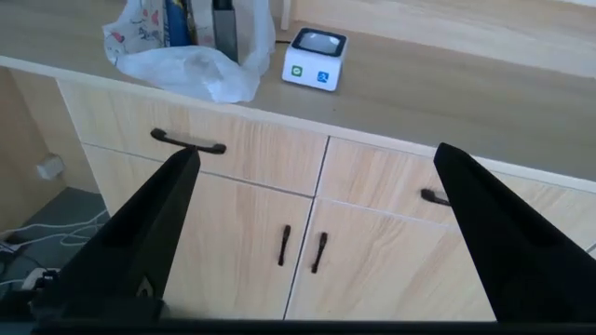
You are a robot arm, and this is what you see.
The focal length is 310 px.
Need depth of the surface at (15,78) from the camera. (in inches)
42.2 in
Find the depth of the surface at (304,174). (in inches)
18.6 in
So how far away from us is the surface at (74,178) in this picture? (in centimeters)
139.9 cm
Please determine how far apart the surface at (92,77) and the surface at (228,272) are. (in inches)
18.8 in
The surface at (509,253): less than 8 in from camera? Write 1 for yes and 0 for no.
1
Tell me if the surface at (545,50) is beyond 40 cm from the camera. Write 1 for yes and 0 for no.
1
